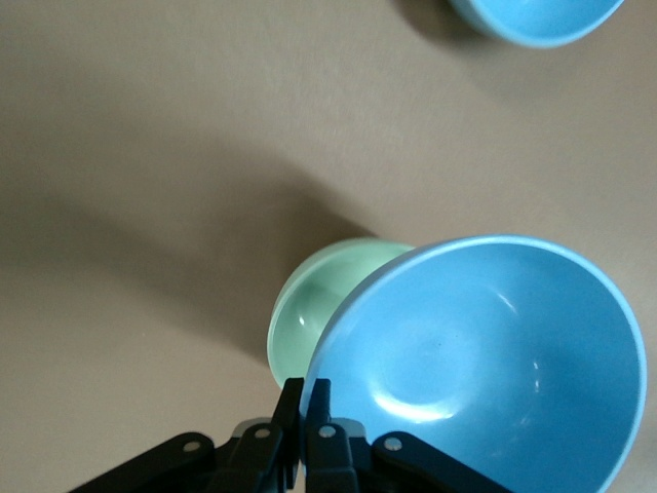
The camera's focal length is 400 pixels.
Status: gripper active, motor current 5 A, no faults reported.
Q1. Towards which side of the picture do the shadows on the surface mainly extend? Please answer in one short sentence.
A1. The shadows extend mainly towards the left side of the picture.

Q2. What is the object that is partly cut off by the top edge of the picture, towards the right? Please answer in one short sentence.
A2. It is a blue bowl.

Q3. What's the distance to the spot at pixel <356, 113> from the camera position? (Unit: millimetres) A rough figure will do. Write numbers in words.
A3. two hundred sixty-seven millimetres

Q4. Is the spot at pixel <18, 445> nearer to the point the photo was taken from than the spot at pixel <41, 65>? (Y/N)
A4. N

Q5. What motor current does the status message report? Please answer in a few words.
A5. 5 A

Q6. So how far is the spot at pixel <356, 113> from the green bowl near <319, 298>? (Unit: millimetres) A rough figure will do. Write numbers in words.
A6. one hundred thirty-one millimetres

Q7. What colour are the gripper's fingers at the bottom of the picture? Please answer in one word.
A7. Black

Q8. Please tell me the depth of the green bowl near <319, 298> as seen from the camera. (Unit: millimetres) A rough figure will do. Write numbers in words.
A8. two hundred eighty-seven millimetres

